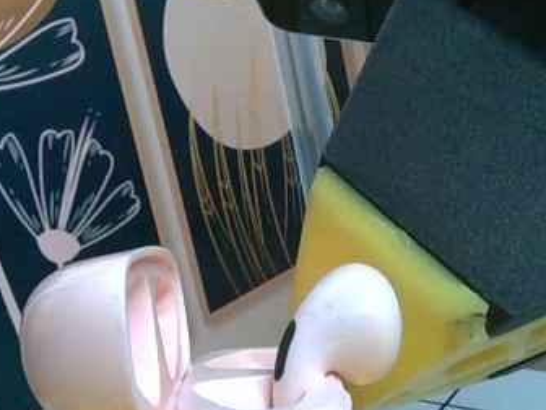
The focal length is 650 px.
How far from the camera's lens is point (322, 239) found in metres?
0.097

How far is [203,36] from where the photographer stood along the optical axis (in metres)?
0.739

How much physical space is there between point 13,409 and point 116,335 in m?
0.546

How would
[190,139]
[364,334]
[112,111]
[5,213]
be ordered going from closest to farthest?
[364,334], [5,213], [112,111], [190,139]

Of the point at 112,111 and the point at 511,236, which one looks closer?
the point at 511,236

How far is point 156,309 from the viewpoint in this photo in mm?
84

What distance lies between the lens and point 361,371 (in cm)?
7.4

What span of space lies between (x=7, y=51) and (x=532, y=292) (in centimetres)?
56.4

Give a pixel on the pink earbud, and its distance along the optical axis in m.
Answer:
[338,309], 0.075 m

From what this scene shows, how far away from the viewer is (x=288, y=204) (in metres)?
0.840

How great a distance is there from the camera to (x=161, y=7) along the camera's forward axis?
0.692 metres

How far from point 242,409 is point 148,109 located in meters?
0.629

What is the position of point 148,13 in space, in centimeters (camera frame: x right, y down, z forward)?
(-13.1, -20.1, 67.8)

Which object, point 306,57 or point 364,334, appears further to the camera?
point 306,57

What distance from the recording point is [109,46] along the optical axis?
2.094 feet

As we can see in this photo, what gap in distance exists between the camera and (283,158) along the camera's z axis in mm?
838

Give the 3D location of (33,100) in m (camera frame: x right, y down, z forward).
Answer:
(-0.216, -0.094, 0.574)

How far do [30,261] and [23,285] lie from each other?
0.022 metres
